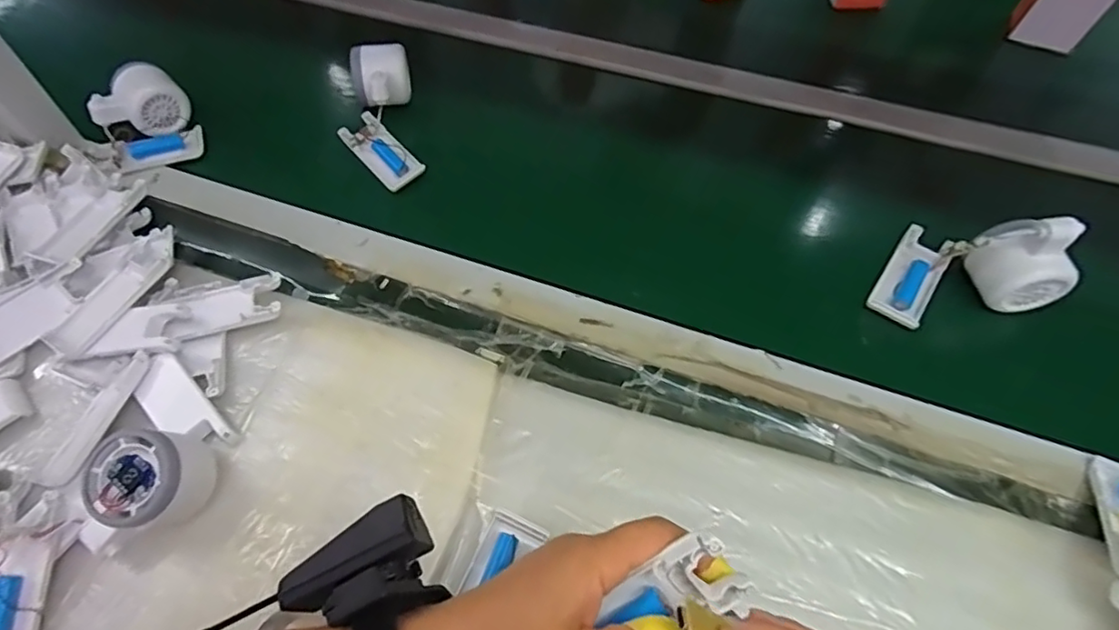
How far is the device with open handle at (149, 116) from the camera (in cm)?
57.4
